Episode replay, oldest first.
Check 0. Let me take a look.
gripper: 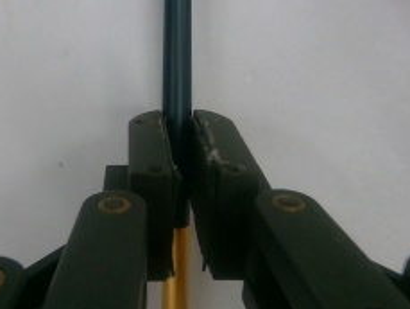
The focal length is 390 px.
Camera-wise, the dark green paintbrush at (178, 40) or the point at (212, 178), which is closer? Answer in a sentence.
Between the dark green paintbrush at (178, 40) and the point at (212, 178), the one closer to the camera is the point at (212, 178).
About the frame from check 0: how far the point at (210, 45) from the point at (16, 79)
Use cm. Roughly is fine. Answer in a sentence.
The point at (16, 79) lies at a distance from the point at (210, 45) of about 6 centimetres.
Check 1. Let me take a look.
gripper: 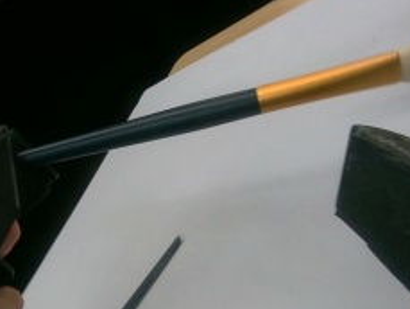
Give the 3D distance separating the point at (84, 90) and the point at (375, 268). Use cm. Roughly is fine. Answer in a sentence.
The actual distance between the point at (84, 90) and the point at (375, 268) is close to 124 centimetres.
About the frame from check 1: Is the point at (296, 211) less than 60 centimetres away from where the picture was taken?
Yes
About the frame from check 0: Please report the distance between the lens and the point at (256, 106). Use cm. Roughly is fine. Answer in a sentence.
The point at (256, 106) appears at a camera distance of 12 centimetres.
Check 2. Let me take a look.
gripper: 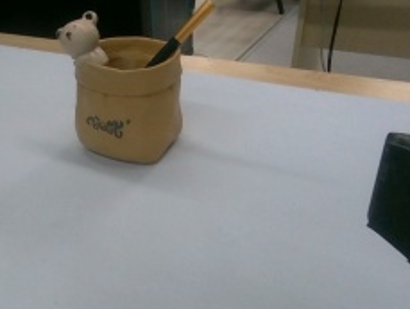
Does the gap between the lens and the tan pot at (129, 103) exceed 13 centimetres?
Yes
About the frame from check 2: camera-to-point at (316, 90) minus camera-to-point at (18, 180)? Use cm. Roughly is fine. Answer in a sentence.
Depth-wise, the point at (316, 90) exceeds the point at (18, 180) by 13 centimetres.
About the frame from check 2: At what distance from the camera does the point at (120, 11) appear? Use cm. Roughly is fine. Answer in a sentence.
The point at (120, 11) appears at a camera distance of 148 centimetres.
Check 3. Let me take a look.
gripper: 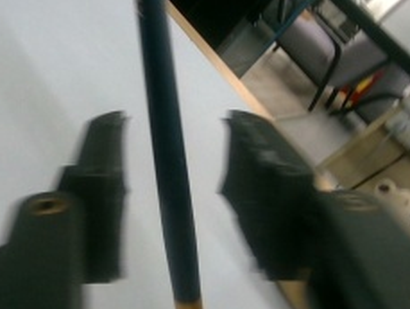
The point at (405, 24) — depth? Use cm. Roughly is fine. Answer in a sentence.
The estimated depth of the point at (405, 24) from the camera is 471 centimetres.
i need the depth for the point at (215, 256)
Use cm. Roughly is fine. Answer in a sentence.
The distance between the camera and the point at (215, 256) comes out to 24 centimetres.
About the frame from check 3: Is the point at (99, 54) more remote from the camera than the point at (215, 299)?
Yes
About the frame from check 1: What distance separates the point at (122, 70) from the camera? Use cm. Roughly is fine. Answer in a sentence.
Relative to the camera, the point at (122, 70) sits at a depth of 142 centimetres.
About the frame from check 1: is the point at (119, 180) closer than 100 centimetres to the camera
Yes
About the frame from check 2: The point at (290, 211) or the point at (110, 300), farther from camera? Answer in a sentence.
In terms of distance to the camera, between the point at (290, 211) and the point at (110, 300) the larger belongs to the point at (290, 211).
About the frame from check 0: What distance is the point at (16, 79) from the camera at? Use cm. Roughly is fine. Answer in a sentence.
The estimated depth of the point at (16, 79) from the camera is 11 centimetres.
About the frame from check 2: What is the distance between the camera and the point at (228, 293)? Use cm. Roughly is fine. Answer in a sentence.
The camera sees the point at (228, 293) at a depth of 20 centimetres.
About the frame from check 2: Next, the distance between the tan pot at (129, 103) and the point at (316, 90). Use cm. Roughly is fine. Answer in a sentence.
A string stretched from the tan pot at (129, 103) to the point at (316, 90) would measure 22 centimetres.
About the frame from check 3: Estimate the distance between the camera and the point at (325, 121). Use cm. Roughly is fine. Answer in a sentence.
From where the picture was taken, the point at (325, 121) is about 349 centimetres away.
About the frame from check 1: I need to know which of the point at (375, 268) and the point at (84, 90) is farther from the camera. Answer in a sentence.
Between the point at (375, 268) and the point at (84, 90), the object deeper in the scene is the point at (84, 90).
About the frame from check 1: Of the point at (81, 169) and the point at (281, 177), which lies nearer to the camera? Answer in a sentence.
Looking at the point at (81, 169) and the point at (281, 177), what sits nearer the lens is the point at (281, 177).
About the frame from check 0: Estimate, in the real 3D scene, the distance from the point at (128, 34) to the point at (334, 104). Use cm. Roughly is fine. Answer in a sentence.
From the point at (128, 34) to the point at (334, 104) it is 6 centimetres.
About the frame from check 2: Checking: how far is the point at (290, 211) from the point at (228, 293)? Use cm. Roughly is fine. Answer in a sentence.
The 3D distance between the point at (290, 211) and the point at (228, 293) comes to 8 centimetres.
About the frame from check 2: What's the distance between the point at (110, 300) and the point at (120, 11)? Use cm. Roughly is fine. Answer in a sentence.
The point at (120, 11) lies at a distance from the point at (110, 300) of about 146 centimetres.
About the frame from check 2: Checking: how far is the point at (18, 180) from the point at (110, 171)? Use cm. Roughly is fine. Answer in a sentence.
Measured point to point, the point at (18, 180) and the point at (110, 171) are 7 centimetres apart.
